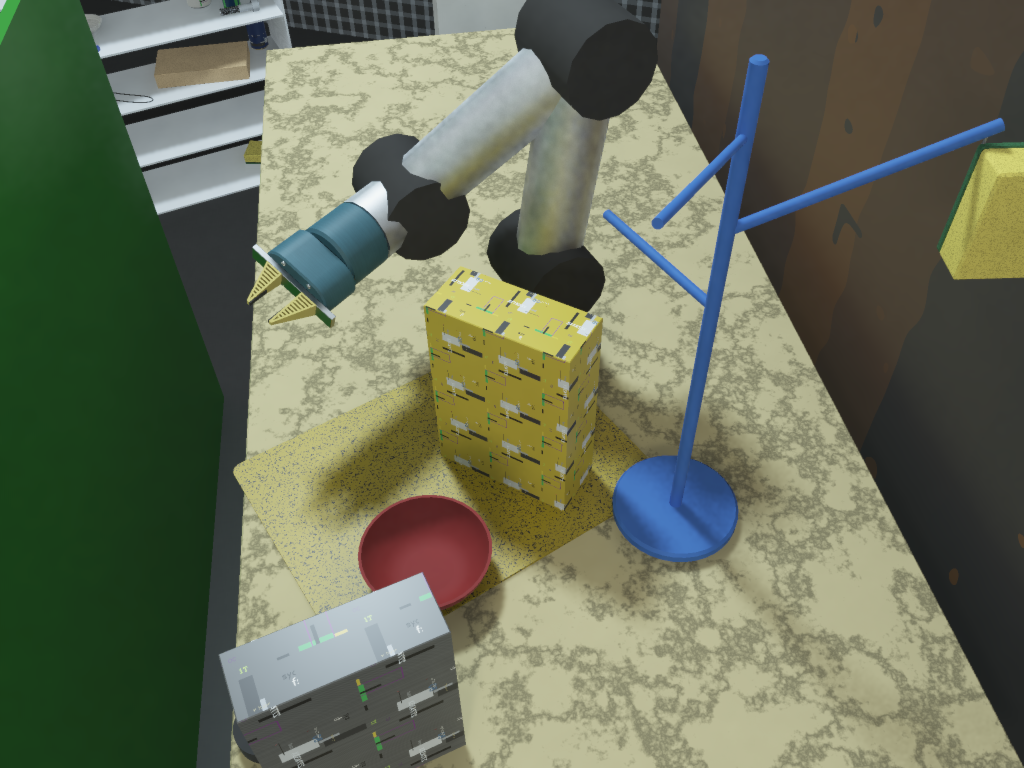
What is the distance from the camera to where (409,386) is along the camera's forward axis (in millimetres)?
1108

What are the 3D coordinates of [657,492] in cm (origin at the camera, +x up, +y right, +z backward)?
(-11.4, 15.3, -98.0)

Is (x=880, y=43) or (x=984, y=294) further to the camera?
(x=880, y=43)

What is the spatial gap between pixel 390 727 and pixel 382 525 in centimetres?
24.5

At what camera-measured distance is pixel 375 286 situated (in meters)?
1.236

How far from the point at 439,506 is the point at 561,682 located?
0.213 metres

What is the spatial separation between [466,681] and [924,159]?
582 mm

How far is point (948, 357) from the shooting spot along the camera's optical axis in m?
0.936

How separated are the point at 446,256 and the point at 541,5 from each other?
1.560ft

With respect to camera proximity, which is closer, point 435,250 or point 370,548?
point 370,548

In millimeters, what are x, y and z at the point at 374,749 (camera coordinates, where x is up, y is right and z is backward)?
(-292, -110, -746)

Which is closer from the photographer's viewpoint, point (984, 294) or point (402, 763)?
point (402, 763)

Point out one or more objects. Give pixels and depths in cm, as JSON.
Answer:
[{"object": "bowl", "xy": [427, 547], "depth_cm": 95.1}]

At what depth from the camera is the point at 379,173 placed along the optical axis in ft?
3.168

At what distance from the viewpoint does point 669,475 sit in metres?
0.995

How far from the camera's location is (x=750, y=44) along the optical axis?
1342 mm

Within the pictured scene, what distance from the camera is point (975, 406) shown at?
90.0 centimetres

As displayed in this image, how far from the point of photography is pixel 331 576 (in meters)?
0.934
